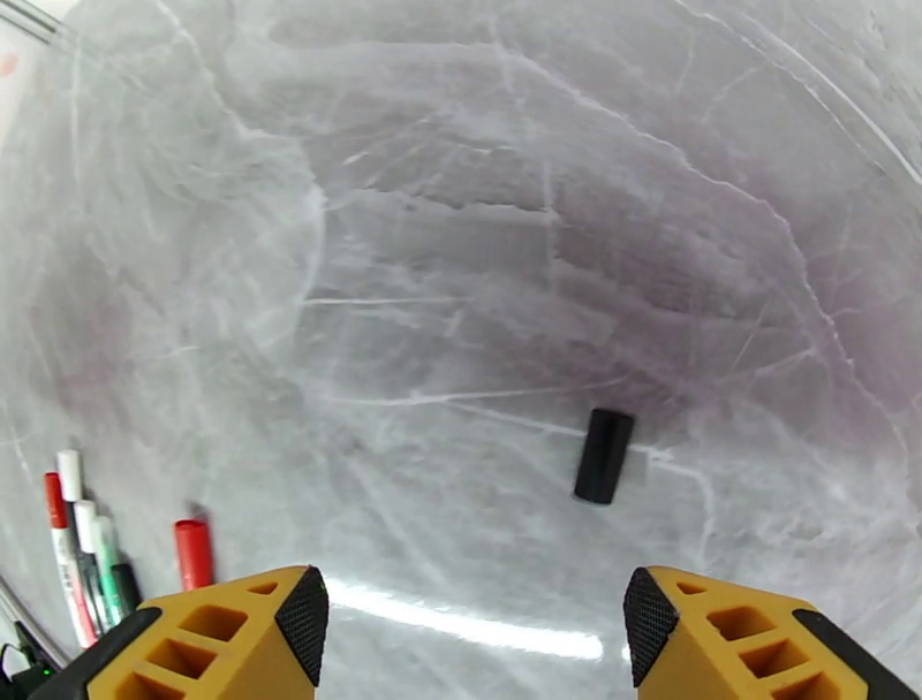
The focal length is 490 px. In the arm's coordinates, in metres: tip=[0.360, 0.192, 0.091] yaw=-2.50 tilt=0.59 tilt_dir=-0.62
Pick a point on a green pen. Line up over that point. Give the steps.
Green pen: pixel (104, 531)
Spot straight below the gripper: (526, 506)
Offset right in the picture ≈ -0.248 m
Offset up in the picture ≈ -0.047 m
Picture right, in the arm's axes = (cos(yaw), sin(yaw)) = (cos(-2.50), sin(-2.50)) = (-0.801, -0.598)
Picture up, in the arm's axes = (-sin(yaw), cos(yaw)) = (0.598, -0.801)
Move = offset right * picture right + offset up * picture up = -0.248 * (-0.801, -0.598) + (-0.047) * (0.598, -0.801) = (0.171, 0.186) m
Target = tip + move = (0.360, 0.192) + (0.171, 0.186) = (0.531, 0.378) m
Distance to move = sqrt(0.171^2 + 0.186^2) = 0.253 m
Lined up to begin with (within 0.02 m)? 0.253 >= 0.02, so no
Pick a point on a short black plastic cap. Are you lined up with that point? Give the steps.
Short black plastic cap: pixel (610, 426)
Spot straight below the gripper: (526, 506)
Offset right in the picture ≈ 0.029 m
Offset up in the picture ≈ 0.030 m
Picture right, in the arm's axes = (cos(yaw), sin(yaw)) = (cos(-2.50), sin(-2.50)) = (-0.801, -0.598)
Picture up, in the arm's axes = (-sin(yaw), cos(yaw)) = (0.598, -0.801)
Move = offset right * picture right + offset up * picture up = 0.029 * (-0.801, -0.598) + 0.030 * (0.598, -0.801) = (-0.005, -0.041) m
Target = tip + move = (0.360, 0.192) + (-0.005, -0.041) = (0.355, 0.151) m
Distance to move = sqrt((-0.005)^2 + (-0.041)^2) = 0.041 m
Lined up (within 0.02 m)? 0.041 >= 0.02, so no
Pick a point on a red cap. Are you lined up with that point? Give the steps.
Red cap: pixel (194, 540)
Spot straight below the gripper: (526, 506)
Offset right in the picture ≈ -0.153 m
Offset up in the picture ≈ -0.031 m
Picture right, in the arm's axes = (cos(yaw), sin(yaw)) = (cos(-2.50), sin(-2.50)) = (-0.801, -0.598)
Picture up, in the arm's axes = (-sin(yaw), cos(yaw)) = (0.598, -0.801)
Move = offset right * picture right + offset up * picture up = -0.153 * (-0.801, -0.598) + (-0.031) * (0.598, -0.801) = (0.104, 0.116) m
Target = tip + move = (0.360, 0.192) + (0.104, 0.116) = (0.464, 0.308) m
Distance to move = sqrt(0.104^2 + 0.116^2) = 0.156 m
Lined up (within 0.02 m)? 0.156 >= 0.02, so no
